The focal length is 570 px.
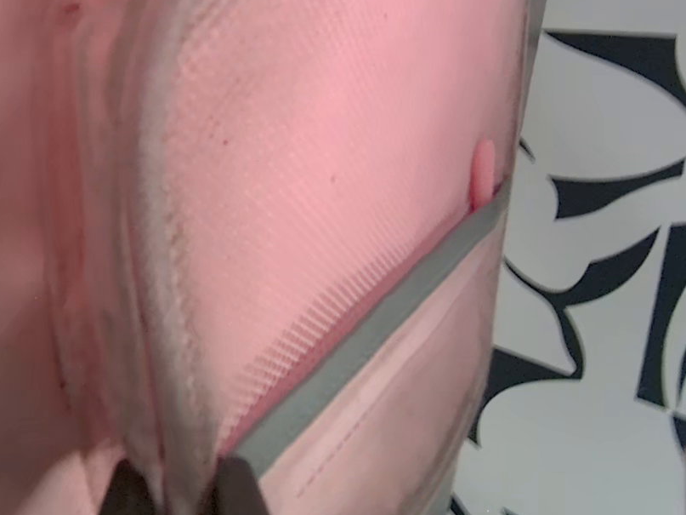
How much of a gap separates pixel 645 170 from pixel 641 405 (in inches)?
8.39

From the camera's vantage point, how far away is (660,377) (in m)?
0.673

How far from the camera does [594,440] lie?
0.706m

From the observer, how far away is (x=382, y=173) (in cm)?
13.6

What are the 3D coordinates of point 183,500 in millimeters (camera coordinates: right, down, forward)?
(-23, 31, 81)

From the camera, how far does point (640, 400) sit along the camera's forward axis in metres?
0.683

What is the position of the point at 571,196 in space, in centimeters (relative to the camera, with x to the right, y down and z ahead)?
(22.0, -6.5, 67.8)

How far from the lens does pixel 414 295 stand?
6.64 inches

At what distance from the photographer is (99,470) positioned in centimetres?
9.5

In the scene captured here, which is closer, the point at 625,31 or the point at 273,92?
the point at 273,92

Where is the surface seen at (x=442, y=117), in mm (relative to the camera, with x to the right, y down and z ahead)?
(26, -37, 171)

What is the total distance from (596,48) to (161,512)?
0.666 metres

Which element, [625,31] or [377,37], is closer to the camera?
[377,37]

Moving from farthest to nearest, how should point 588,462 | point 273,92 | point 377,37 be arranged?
point 588,462, point 377,37, point 273,92

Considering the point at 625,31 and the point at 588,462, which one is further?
the point at 588,462

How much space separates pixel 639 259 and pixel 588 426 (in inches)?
6.65

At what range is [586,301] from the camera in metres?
0.689

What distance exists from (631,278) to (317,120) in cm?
62.7

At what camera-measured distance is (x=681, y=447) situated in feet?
2.221

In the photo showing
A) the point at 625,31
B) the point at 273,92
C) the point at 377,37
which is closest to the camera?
the point at 273,92

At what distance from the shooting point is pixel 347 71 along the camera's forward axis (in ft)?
0.362

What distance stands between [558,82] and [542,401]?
315mm

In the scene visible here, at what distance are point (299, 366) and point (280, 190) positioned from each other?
1.32 inches
